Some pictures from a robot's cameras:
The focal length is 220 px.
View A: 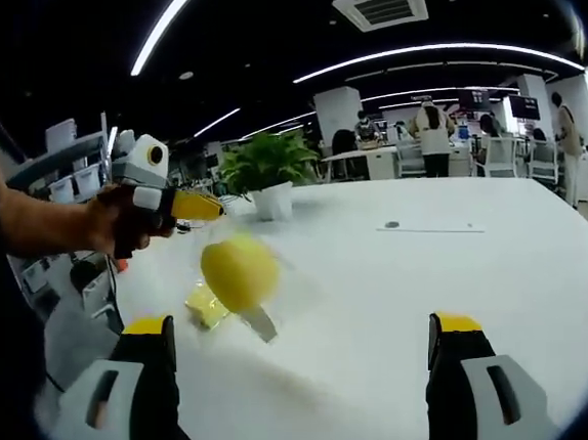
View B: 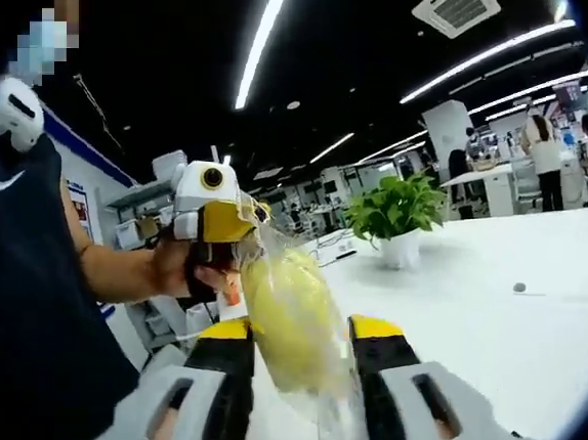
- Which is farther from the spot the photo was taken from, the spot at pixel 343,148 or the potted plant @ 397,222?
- It's the spot at pixel 343,148.
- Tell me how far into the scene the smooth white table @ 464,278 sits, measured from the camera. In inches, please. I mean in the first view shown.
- Estimated at 10.3 in.
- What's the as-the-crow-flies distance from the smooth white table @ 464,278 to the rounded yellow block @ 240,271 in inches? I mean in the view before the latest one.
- It comes to 13.4 in.
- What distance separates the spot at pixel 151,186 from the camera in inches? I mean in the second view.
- Maybe 73.6 in.
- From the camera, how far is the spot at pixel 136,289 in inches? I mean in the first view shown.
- 20.1 in, roughly.
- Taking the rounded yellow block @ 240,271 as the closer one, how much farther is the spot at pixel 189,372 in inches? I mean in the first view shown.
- Approximately 1.8 in.
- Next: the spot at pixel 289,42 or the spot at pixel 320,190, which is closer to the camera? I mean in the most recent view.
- Going with the spot at pixel 289,42.
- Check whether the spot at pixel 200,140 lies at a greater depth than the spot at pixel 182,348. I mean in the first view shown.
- Yep
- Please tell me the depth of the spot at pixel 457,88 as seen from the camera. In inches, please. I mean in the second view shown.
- Roughly 120.7 in.
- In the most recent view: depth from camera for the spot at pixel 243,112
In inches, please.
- Depth: 116.8 in.
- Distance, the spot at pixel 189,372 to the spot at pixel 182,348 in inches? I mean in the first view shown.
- Close to 2.3 in.
